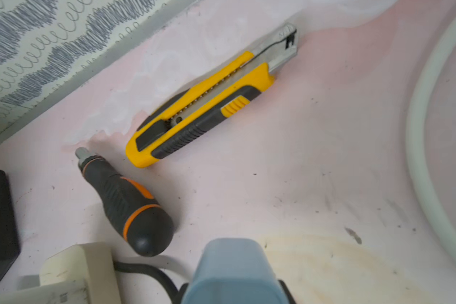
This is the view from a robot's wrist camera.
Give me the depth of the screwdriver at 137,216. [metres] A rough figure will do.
0.17 m
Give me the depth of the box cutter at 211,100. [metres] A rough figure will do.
0.16 m
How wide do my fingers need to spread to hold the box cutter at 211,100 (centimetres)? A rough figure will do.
3 cm
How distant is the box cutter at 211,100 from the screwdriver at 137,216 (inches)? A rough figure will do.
4 in
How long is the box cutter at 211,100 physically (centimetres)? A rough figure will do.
15 cm
